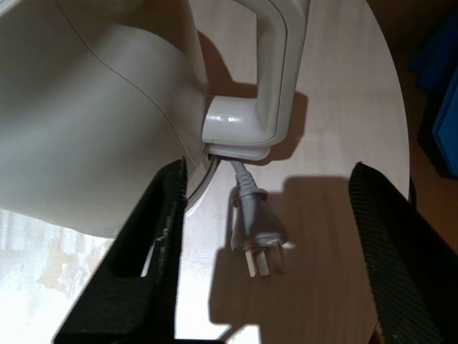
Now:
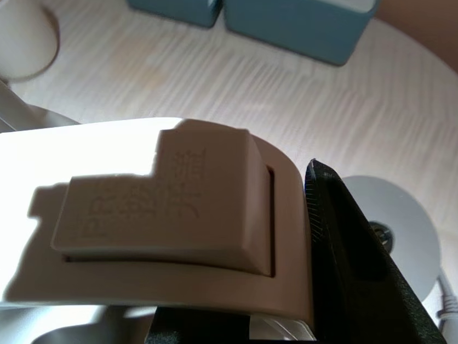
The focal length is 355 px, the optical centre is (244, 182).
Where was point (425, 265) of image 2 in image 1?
hidden
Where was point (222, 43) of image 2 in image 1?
out of view
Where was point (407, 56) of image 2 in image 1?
out of view
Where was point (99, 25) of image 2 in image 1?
out of view
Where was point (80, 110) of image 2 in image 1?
out of view
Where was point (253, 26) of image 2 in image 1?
out of view
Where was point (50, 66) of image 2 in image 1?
out of view
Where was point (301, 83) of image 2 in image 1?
out of view
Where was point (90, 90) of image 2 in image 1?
out of view
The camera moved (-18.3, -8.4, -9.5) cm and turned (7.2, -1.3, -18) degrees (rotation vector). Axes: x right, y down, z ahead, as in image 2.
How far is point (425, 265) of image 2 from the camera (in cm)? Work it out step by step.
Match in image 1: hidden, so can't triangulate
Estimated depth ~ 33.8 cm
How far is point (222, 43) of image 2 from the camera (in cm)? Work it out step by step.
Match in image 1: out of view, so can't triangulate
Estimated depth ~ 43.0 cm
